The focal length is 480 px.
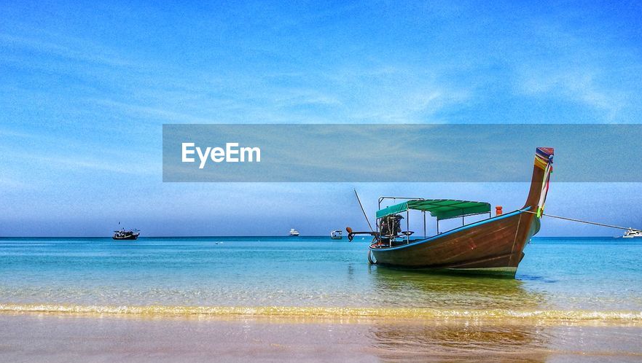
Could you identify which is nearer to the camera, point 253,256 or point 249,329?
point 249,329

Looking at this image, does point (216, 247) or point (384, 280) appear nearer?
point (384, 280)

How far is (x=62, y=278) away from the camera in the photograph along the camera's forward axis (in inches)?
786

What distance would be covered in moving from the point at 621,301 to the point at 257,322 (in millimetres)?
11122

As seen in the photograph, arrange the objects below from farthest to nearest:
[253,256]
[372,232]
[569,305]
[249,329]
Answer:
[253,256], [372,232], [569,305], [249,329]

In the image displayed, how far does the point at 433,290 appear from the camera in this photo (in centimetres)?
1644

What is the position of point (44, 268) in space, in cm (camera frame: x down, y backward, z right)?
(482, -2625, -1530)

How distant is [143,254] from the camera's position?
48351 mm

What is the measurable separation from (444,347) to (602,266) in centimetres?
2937

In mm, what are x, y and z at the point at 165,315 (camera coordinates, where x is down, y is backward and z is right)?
(2728, -9805, -3159)

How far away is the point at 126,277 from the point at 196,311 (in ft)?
39.4

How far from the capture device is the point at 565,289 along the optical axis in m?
17.7

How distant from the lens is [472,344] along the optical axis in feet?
24.4

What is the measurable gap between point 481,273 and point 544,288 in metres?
3.18

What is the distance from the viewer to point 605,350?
283 inches

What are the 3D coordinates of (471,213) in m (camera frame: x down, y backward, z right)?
(1.51, -22.86, 7.02)

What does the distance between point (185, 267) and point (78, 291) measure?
39.7ft

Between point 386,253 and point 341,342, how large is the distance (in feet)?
61.8

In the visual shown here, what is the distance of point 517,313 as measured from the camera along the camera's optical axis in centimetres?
1052

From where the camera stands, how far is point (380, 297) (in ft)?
47.0

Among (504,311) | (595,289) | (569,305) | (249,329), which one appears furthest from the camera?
(595,289)

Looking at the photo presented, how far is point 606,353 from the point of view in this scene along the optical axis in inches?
276

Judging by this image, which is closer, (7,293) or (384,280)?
(7,293)
